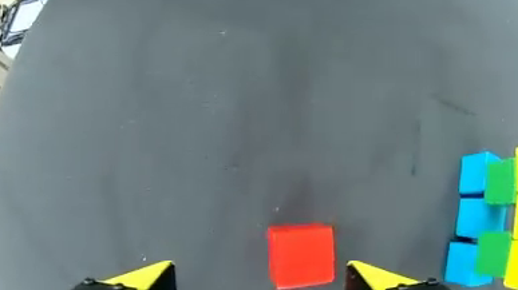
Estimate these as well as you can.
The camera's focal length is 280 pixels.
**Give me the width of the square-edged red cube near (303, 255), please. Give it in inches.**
1.3 in

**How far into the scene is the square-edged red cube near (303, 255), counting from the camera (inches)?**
5.2 in

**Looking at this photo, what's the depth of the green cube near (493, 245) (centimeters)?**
13.9 cm

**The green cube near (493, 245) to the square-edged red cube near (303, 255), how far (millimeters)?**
131 mm

